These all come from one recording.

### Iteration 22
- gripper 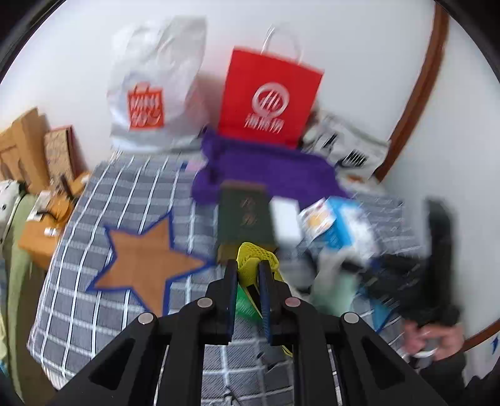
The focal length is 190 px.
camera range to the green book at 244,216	277 mm
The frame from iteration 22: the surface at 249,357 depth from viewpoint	206 mm

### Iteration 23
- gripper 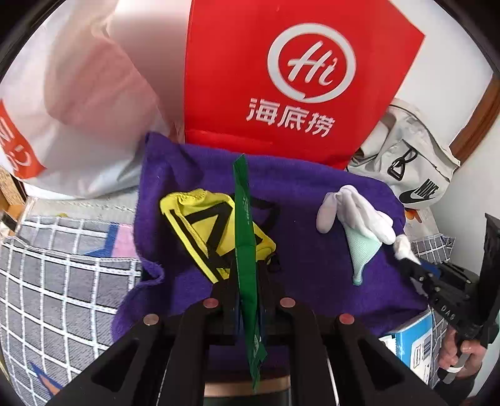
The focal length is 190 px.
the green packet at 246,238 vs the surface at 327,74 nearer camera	the green packet at 246,238
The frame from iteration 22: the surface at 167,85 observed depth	278 mm
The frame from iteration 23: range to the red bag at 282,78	139 mm
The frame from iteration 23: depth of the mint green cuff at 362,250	192 mm
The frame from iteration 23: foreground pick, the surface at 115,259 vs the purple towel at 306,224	the surface at 115,259
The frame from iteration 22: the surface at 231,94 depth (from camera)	387 mm
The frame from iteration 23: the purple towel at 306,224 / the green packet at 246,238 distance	147 mm
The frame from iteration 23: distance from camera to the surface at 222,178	220 mm
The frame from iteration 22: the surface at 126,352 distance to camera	45 mm
